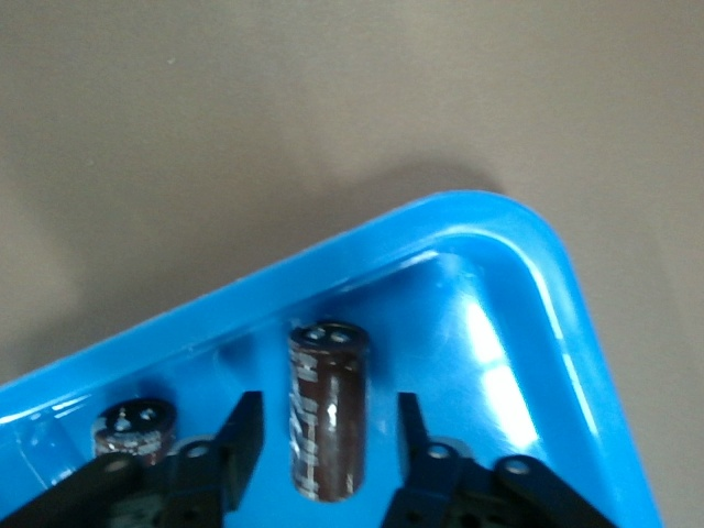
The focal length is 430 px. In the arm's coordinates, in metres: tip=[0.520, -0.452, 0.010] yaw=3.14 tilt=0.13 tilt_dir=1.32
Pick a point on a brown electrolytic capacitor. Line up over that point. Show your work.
Brown electrolytic capacitor: pixel (328, 413)
Going straight down, the gripper lands at: (328, 429)
Offset right in the image: about 0.001 m
Offset up in the image: about 0.013 m
Image right, in the arm's axes = (cos(yaw), sin(yaw)) = (cos(3.14), sin(3.14)) = (-1.000, 0.002)
Image up, in the arm's axes = (-sin(yaw), cos(yaw)) = (-0.002, -1.000)
Move = offset right * image right + offset up * image up = 0.001 * (-1.000, 0.002) + 0.013 * (-0.002, -1.000) = (-0.001, -0.013) m
Goal = tip + move = (0.520, -0.452) + (-0.001, -0.013) = (0.519, -0.465) m
Distance to move = sqrt((-0.001)^2 + (-0.013)^2) = 0.013 m
Lined up to begin with (within 0.02 m)? 0.013 < 0.02, so yes
